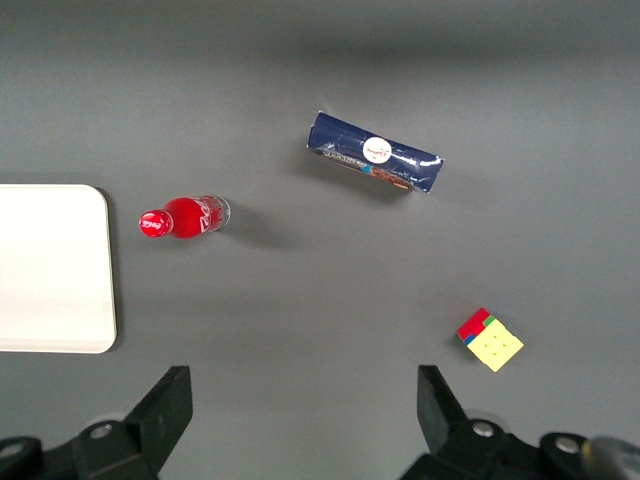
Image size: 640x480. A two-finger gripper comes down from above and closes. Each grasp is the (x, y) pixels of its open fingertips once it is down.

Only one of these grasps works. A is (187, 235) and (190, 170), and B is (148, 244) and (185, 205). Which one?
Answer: B

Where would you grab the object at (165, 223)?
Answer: [[166, 198], [176, 243]]

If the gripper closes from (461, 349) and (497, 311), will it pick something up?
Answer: Yes

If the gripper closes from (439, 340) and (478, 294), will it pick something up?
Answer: No

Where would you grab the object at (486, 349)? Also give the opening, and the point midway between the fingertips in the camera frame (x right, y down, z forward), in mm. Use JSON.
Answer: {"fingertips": [[465, 356], [508, 318]], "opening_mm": 84, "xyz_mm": [241, 145, 571]}

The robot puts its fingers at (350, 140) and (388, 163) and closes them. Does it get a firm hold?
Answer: No

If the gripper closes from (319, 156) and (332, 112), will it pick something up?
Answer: No

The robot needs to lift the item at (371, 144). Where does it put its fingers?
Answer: [[364, 174], [381, 131]]

